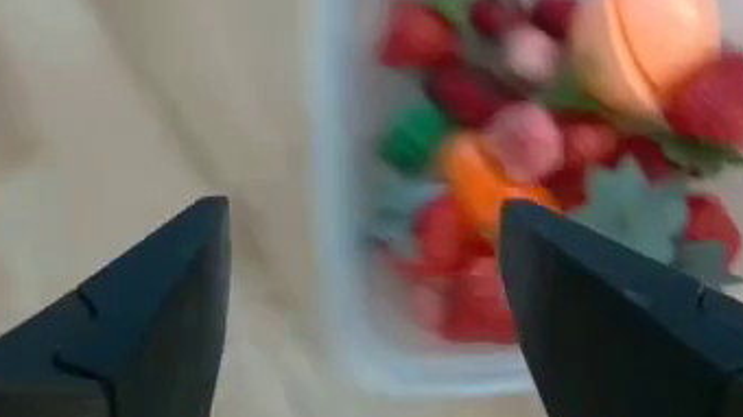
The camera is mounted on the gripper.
Estimate the distance from the fingertips to the pink-orange round fruit at (x=650, y=22). (Unit: centimetres) Leave out the unit.
=> 19.5
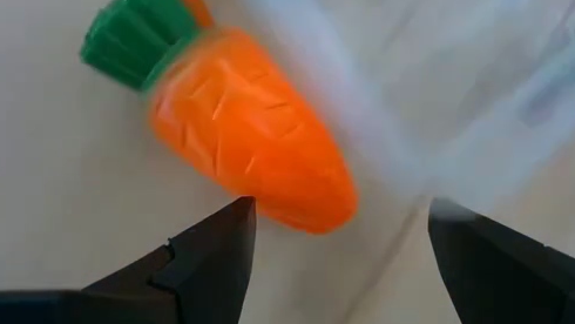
Estimate the distance from the fingertips to the tub at (x=482, y=61). (Unit: centimetres) Leave out the unit.
=> 15.2
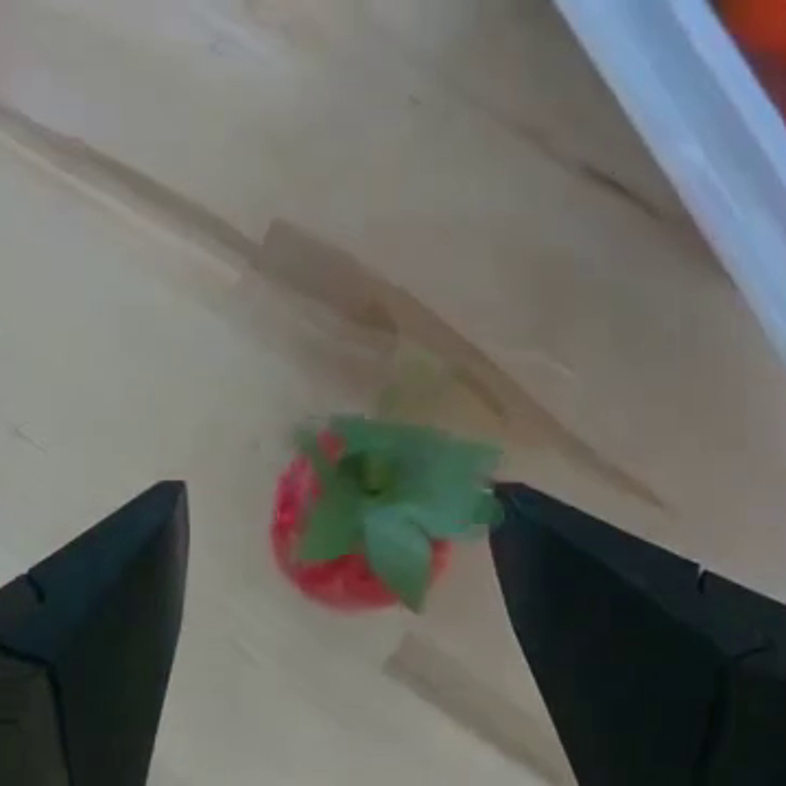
Estimate the distance from the fingertips to the strawberry at (x=365, y=520). (Unit: centimetres) Leave out the unit.
=> 2.0
